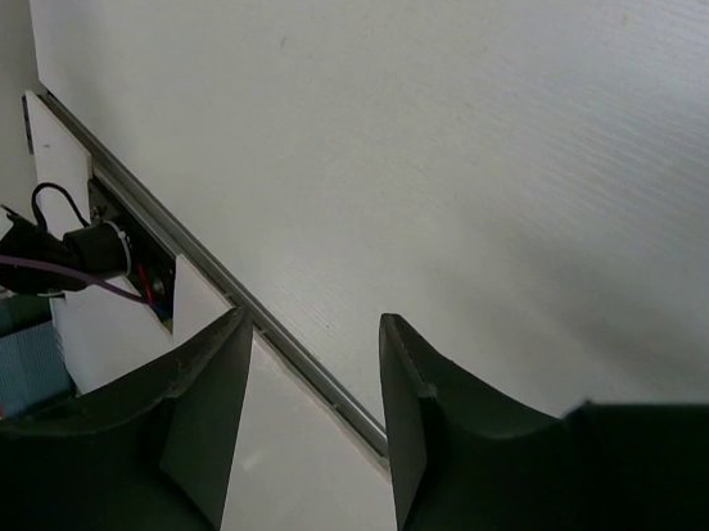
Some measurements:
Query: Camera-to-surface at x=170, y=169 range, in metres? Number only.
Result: 0.462
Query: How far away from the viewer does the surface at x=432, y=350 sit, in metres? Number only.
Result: 0.113
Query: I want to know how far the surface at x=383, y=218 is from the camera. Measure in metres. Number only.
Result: 0.295
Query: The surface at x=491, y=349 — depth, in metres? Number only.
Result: 0.270
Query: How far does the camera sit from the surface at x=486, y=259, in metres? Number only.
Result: 0.256
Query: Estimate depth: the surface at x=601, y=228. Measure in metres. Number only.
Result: 0.213
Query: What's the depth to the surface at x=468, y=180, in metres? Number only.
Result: 0.249
